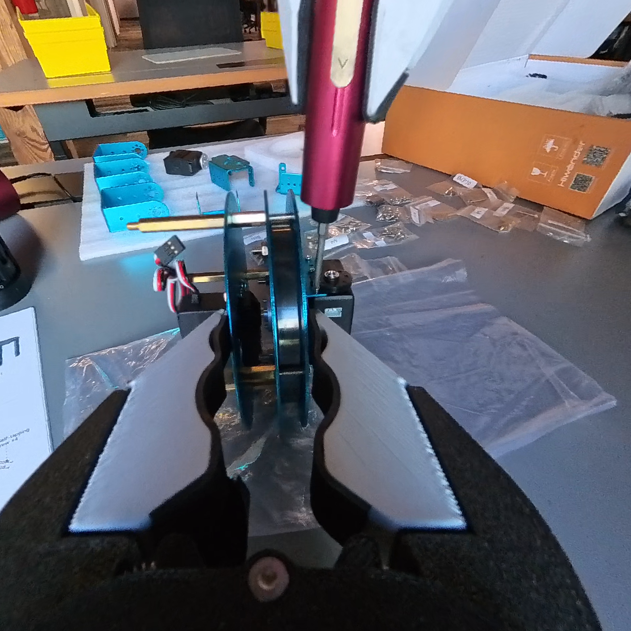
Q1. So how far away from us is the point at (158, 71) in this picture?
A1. Approximately 1.109 metres.

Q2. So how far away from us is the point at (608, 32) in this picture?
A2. Approximately 0.621 metres.

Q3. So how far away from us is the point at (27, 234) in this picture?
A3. Approximately 0.366 metres.

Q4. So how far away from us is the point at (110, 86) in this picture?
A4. Approximately 0.991 metres.

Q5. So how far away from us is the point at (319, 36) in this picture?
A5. Approximately 0.110 metres.

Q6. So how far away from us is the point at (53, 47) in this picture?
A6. Approximately 1.022 metres.

